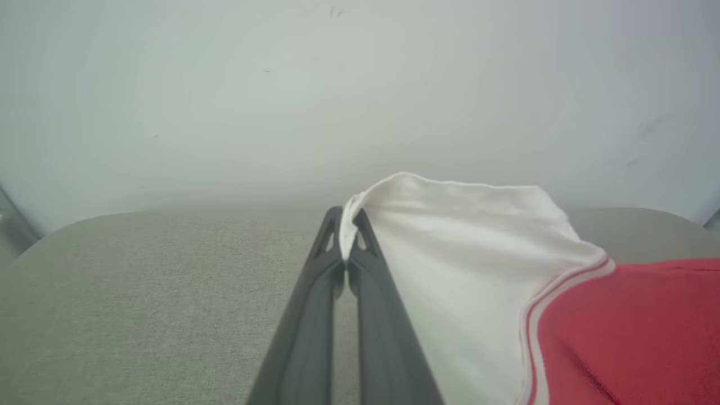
Point x=563, y=161 appears at a camera distance of 61.3 cm.
From where the picture was taken, point x=97, y=77 is about 42.8 cm away.
The photo places point x=588, y=129 at a depth of 57.4 cm.
Straight-line distance, point x=588, y=129 to point x=134, y=26: 85.2 cm.
